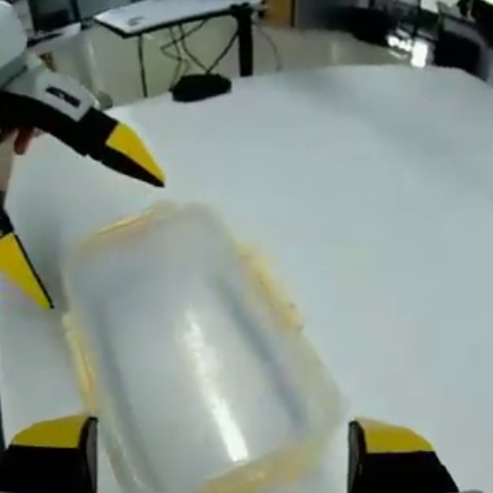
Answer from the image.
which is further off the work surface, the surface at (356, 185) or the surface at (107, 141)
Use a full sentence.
The one that's higher is the surface at (107, 141).
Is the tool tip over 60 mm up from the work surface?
Yes.
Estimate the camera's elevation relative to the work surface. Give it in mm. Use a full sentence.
The camera is 217 mm above the work surface.
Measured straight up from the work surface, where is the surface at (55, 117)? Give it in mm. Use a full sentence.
Measured up from the work surface, the surface at (55, 117) is at 144 mm.
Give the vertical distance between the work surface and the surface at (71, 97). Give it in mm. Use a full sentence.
The surface at (71, 97) is 151 mm above the work surface.
